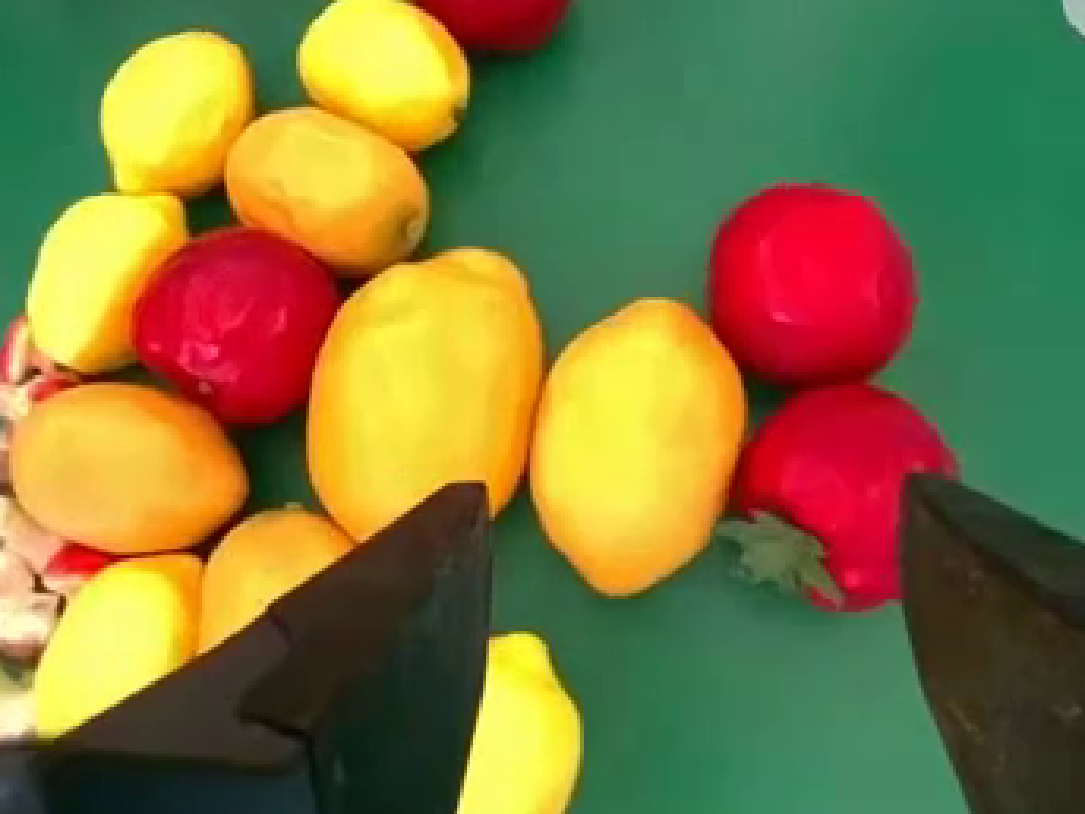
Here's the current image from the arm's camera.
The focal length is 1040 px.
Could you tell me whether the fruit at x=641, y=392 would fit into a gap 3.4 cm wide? no
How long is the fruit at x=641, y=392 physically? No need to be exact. around 9 cm
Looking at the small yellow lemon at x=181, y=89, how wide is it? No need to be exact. around 5 cm
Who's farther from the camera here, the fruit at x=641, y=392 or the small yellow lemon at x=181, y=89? the small yellow lemon
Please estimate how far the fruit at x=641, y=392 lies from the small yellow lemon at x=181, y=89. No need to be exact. around 21 cm
